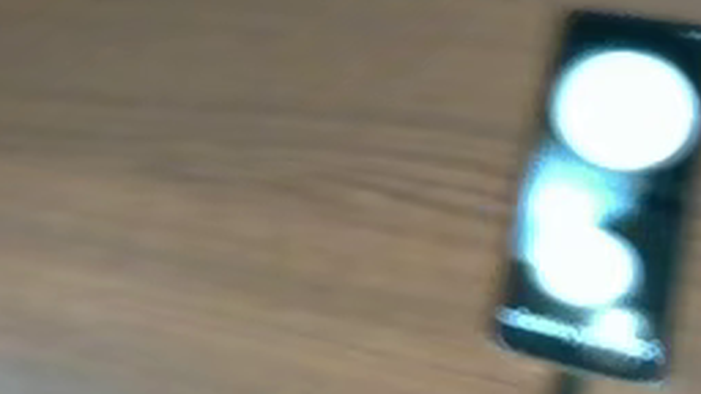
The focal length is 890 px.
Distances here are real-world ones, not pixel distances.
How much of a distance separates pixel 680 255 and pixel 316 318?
161 millimetres

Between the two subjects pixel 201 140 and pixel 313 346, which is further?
pixel 201 140

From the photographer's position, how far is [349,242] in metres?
0.423

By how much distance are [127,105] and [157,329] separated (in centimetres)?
12.3

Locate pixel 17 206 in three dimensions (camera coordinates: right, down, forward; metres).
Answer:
(-0.177, 0.005, 0.464)

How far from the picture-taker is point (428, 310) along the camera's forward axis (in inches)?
16.01

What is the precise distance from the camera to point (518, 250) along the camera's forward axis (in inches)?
15.94

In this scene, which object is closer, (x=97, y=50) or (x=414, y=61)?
(x=414, y=61)

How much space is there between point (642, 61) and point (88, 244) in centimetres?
28.4

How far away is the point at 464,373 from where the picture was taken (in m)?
0.396

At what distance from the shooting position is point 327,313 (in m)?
0.415

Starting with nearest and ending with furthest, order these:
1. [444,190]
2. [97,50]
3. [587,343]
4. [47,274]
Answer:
[587,343], [444,190], [47,274], [97,50]

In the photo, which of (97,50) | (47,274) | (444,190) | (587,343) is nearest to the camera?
(587,343)

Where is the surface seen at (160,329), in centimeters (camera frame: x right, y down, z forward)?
(-9.2, 6.3, 42.8)

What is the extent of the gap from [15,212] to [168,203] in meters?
0.088

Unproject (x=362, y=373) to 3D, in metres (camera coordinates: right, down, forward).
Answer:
(0.005, 0.078, 0.404)

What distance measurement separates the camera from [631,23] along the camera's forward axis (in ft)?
1.401

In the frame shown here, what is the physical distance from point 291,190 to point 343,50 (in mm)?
78

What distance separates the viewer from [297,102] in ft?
1.478

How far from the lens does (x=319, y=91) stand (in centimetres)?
45.0

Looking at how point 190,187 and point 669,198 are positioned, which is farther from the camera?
point 190,187

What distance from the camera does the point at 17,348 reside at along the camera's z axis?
0.439 metres

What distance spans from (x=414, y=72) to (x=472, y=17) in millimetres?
41
